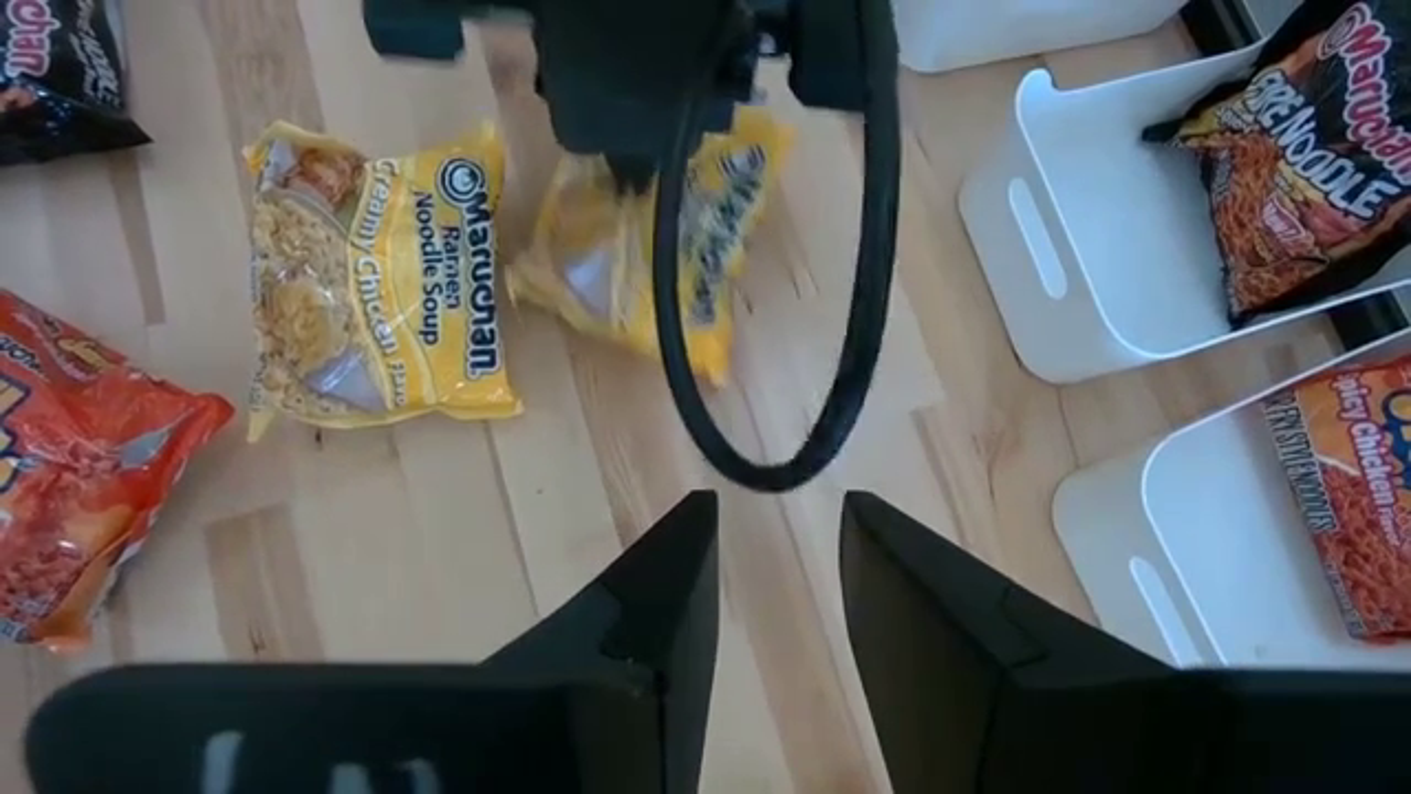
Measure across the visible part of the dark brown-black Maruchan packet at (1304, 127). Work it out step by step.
Physical size ≈ 12.3 cm
Edge pixels: (1265, 44), (1372, 272)
Size in pixels = √((1372 − 1265)² + (272 − 44)²) = 252 px
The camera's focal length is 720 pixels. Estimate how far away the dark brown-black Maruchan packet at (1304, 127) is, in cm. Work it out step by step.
Distance from the camera = focal length × physical size ÷ size in pixels = 720 × 12.3 ÷ 252 = 35.1 cm
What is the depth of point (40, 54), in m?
0.316
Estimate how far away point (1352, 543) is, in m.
0.327
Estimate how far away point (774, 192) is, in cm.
37.9
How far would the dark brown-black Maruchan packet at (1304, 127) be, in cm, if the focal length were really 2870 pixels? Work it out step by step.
Distance from the camera = focal length × physical size ÷ size in pixels = 2870 × 12.3 ÷ 252 = 140.1 cm
